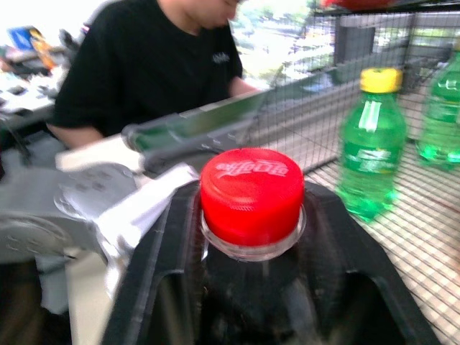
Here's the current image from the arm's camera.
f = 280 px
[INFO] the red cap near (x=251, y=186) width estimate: 1 in
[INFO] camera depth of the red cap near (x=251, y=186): 3 in
